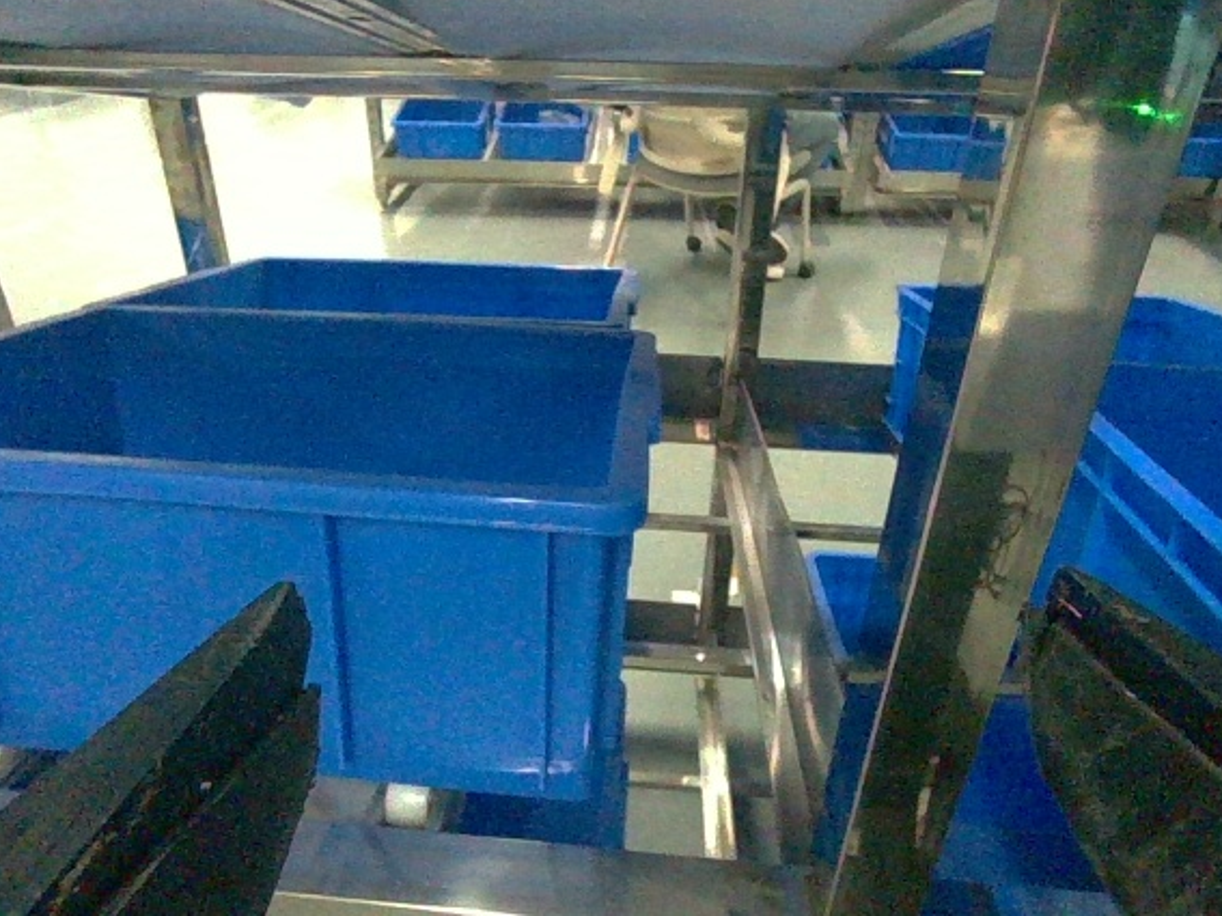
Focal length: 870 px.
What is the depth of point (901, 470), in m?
0.284
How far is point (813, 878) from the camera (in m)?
0.384
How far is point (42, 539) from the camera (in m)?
0.403
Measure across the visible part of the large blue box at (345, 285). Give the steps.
Physical span ≈ 47.4 cm
Endpoints: (178, 278), (637, 298)
Span in pixels = √((637 − 178)² + (298 − 278)²) = 459 px
